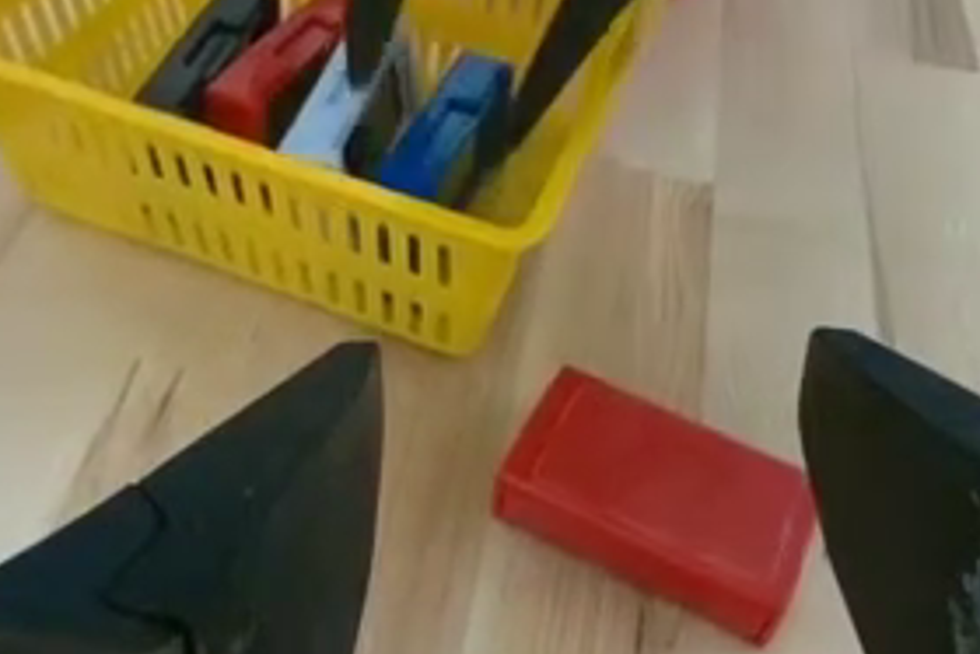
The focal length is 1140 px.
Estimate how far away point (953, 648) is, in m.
0.078
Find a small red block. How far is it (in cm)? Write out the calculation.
Pixel: (628, 484)
Opposite edges: (522, 432), (800, 566)
Apparent size = sqrt((800 - 522)^2 + (566 - 432)^2) = 309 px
Real size: about 6.1 cm
Depth = focal length * real size / apparent size = 1140 * 6.1 / 309 = 22.5 cm
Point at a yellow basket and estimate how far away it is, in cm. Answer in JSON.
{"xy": [54, 33], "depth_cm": 29.9}
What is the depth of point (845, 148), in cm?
34.3
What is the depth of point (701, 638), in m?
0.225
